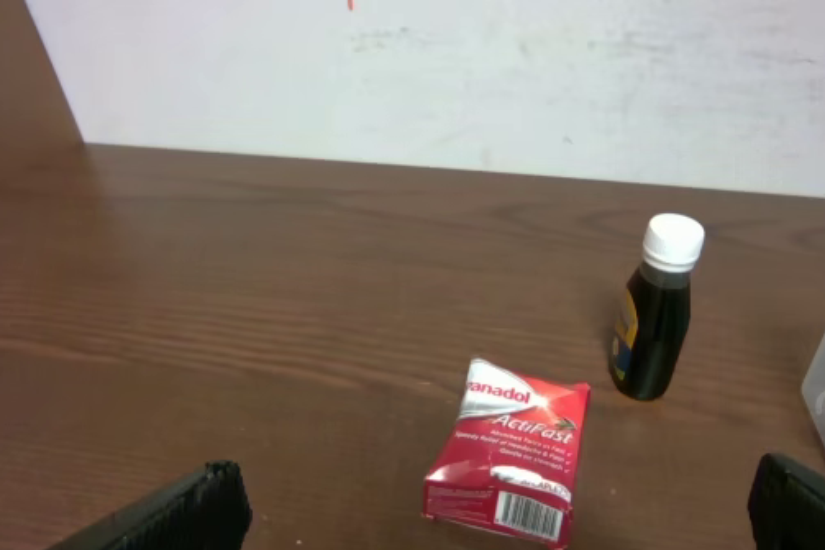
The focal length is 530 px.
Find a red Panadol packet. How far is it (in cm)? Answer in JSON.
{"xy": [499, 483], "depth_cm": 24.1}
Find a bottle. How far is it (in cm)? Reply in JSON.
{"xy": [651, 322], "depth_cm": 29.2}
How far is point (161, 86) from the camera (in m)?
0.57
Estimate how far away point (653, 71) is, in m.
0.51
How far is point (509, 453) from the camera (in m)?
0.25
